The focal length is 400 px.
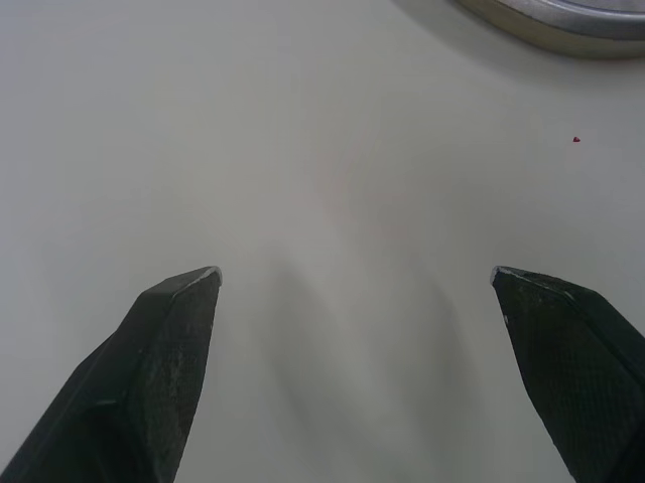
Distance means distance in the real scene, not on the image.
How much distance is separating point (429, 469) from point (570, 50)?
0.471 feet

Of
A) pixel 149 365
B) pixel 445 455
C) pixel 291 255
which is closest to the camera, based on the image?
pixel 149 365

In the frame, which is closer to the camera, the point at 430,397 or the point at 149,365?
the point at 149,365

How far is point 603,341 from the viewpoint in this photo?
0.063 metres

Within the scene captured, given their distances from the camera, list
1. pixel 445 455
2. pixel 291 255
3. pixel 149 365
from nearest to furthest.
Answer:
pixel 149 365
pixel 445 455
pixel 291 255

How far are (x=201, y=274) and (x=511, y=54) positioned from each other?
0.436 feet

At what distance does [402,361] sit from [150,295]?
8.4 cm

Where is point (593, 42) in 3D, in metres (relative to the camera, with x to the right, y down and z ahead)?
(0.086, -0.064, 0.128)

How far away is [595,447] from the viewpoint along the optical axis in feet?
0.214

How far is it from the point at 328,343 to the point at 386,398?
0.083 ft

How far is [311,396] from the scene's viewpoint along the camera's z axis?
13.0 centimetres

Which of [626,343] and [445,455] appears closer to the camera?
[626,343]

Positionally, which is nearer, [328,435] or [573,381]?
[573,381]

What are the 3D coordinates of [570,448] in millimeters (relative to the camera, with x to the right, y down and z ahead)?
(44, 37, 71)

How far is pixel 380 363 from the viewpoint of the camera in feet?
0.425

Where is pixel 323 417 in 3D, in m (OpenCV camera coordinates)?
(-0.001, 0.057, 0.128)

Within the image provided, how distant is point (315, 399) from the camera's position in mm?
130

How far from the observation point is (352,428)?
0.127 metres

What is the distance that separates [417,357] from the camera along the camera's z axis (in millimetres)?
128

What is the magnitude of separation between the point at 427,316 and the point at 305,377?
0.147 feet

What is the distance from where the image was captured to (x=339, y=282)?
0.138 m

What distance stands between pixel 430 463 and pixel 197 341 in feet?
0.271

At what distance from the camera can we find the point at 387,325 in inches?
5.19
